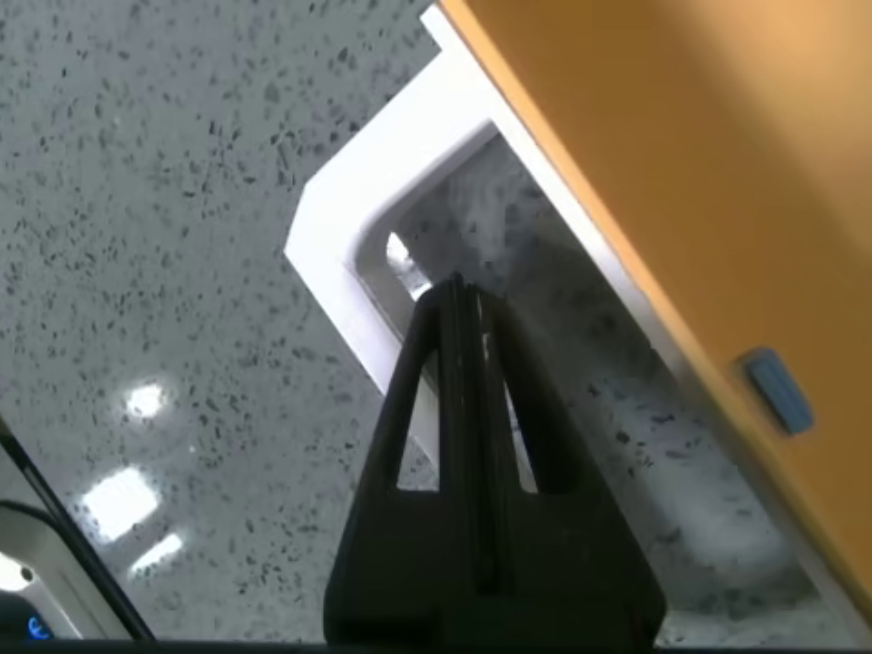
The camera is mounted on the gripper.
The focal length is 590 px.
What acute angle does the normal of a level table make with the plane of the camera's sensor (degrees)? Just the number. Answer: 66
